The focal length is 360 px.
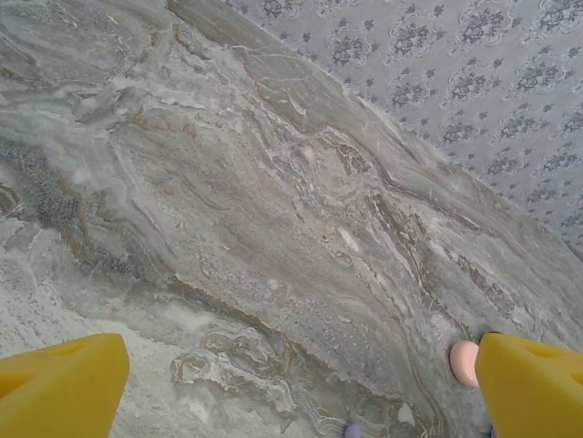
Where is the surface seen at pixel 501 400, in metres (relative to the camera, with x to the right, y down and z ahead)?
(0.046, 0.041, 0.080)

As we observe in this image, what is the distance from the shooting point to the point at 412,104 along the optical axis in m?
0.563

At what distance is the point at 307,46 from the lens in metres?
0.515

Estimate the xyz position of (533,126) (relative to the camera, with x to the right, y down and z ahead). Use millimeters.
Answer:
(373, -146, 556)

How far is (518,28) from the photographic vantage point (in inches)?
17.71

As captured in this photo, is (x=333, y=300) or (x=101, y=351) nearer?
(x=101, y=351)

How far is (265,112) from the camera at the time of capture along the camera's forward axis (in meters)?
0.414

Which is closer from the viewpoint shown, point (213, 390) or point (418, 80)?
point (213, 390)

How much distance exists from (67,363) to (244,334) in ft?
0.738

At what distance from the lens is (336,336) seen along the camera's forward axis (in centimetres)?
33.5

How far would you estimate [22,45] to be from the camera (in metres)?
0.294

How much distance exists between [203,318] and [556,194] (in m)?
0.690

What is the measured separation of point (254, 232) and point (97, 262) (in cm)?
13.3

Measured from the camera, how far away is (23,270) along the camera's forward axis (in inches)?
9.01

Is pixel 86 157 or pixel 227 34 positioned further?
pixel 227 34

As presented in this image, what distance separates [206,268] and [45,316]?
0.113 meters

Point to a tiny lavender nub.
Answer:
[352, 429]

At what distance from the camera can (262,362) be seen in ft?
0.939
